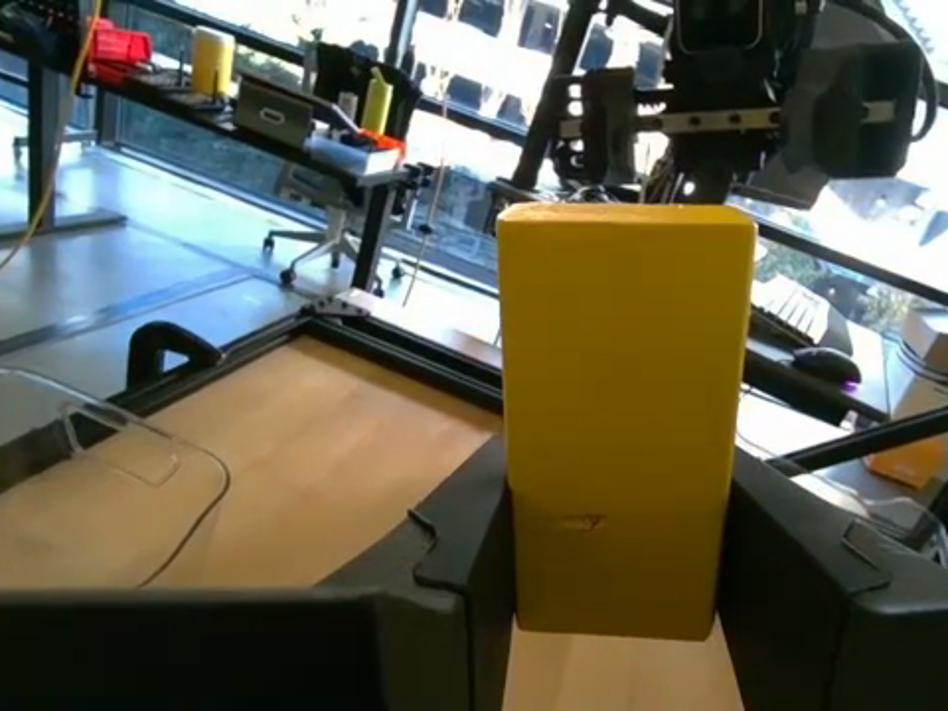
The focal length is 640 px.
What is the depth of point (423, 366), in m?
0.72
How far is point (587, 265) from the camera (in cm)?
7.7
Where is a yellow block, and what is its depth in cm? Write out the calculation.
Position in the image: (623, 275)
Edges: (503, 419), (734, 423)
Apparent span = √((734 - 503)² + (423 - 419)²) = 231 px
Real span ≈ 3.0 cm
Depth = focal length · real span / apparent span = 640 · 3.0 / 231 = 8.3 cm
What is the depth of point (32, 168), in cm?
235.4
